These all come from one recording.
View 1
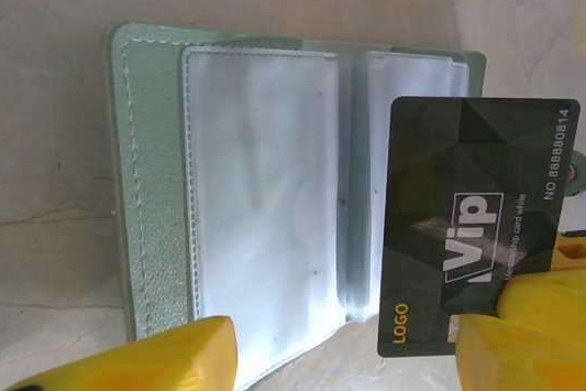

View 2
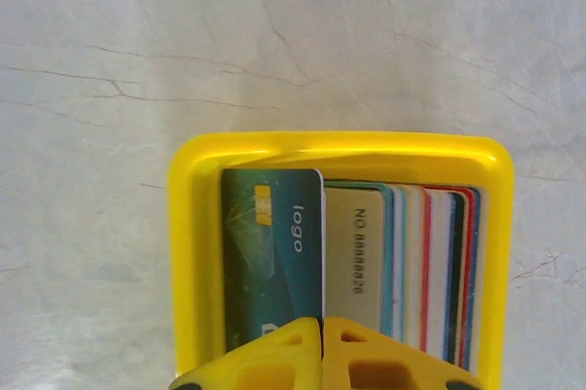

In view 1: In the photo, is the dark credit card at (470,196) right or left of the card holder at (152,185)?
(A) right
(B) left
A
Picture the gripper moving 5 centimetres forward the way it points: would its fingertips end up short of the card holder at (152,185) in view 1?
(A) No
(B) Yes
A
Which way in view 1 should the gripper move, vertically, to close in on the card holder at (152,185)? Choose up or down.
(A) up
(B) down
A
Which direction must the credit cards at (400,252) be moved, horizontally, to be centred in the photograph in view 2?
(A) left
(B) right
A
